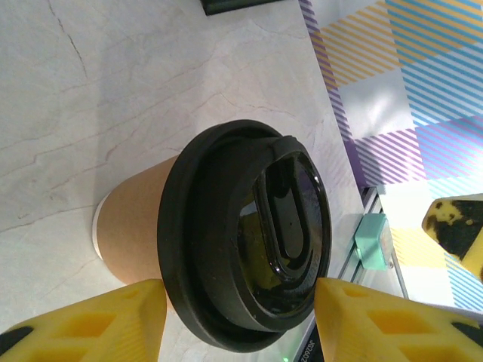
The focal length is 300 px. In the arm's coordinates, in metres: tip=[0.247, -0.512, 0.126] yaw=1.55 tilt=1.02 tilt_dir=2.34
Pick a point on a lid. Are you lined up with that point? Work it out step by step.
Lid: pixel (244, 222)
Going straight down, the gripper lands at: (239, 294)
Error right in the picture: about -0.002 m
Error up in the picture: about 0.022 m
Picture right, in the arm's axes = (cos(yaw), sin(yaw)) = (cos(1.55), sin(1.55)) = (0.021, 1.000)
Picture up, in the arm's axes = (-sin(yaw), cos(yaw)) = (-1.000, 0.021)
Move = error right * picture right + error up * picture up = -0.002 * (0.021, 1.000) + 0.022 * (-1.000, 0.021) = (-0.022, -0.002) m
New position = tip + move = (0.247, -0.512) + (-0.022, -0.002) = (0.225, -0.514) m
Distance to move = sqrt((-0.022)^2 + (-0.002)^2) = 0.022 m
Lined up (within 0.02 m)? 0.022 >= 0.02, so no
